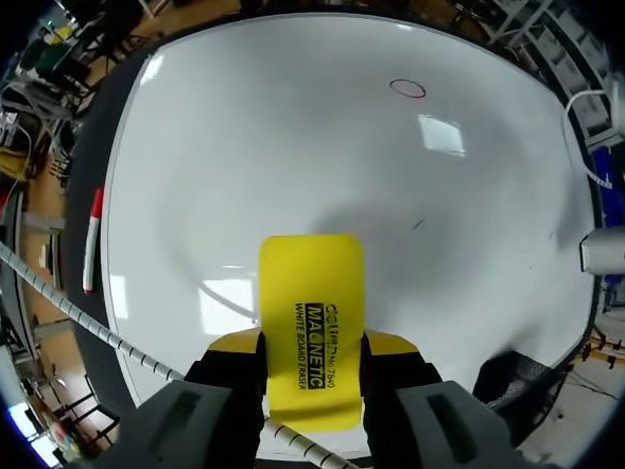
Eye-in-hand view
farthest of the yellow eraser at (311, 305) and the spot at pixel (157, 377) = spot at pixel (157, 377)
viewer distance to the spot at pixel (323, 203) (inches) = 7.1
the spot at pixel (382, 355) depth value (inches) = 2.9
